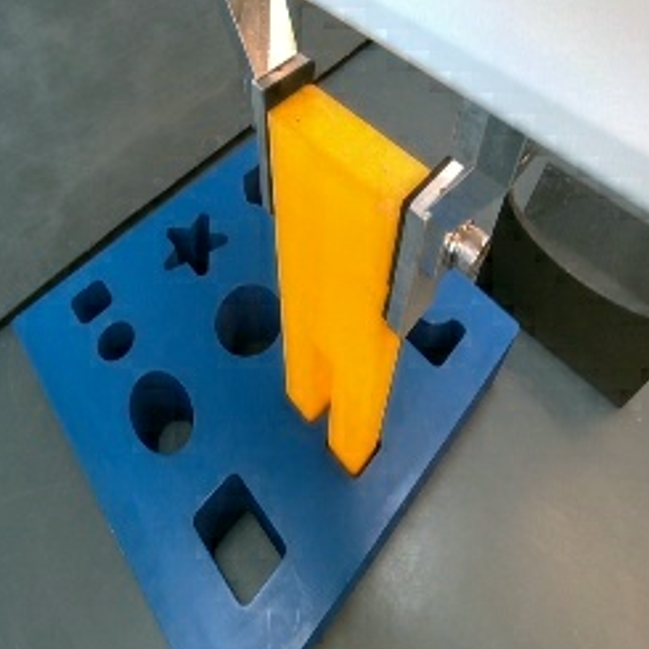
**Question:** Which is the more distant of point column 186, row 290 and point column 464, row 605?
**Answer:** Point column 186, row 290

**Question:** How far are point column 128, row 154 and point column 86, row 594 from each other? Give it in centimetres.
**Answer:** About 25.7 centimetres

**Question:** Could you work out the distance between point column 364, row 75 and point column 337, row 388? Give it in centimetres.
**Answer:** About 37.2 centimetres

